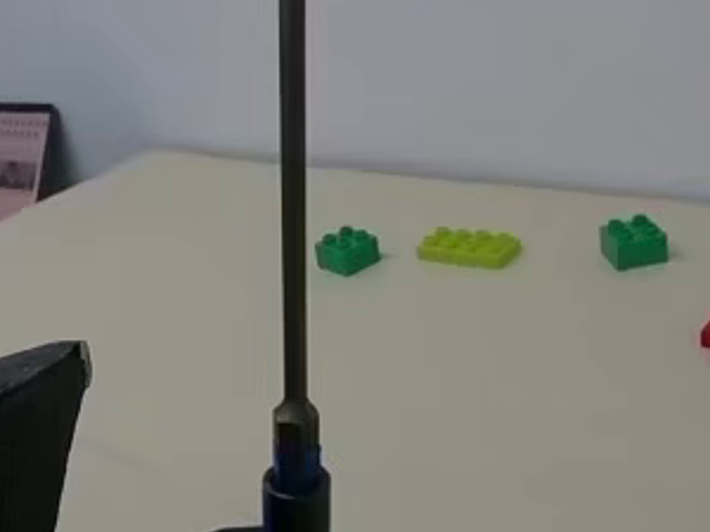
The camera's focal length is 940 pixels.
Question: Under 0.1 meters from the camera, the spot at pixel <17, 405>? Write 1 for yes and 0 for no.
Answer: 1

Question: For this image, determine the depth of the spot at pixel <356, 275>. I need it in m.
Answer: about 0.630 meters

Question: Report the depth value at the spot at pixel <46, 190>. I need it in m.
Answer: about 1.032 meters

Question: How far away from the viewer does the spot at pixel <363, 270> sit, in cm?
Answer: about 63.6 centimeters

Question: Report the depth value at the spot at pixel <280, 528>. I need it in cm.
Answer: about 14.5 centimeters

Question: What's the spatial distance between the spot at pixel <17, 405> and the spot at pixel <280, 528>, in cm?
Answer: about 7.3 centimeters

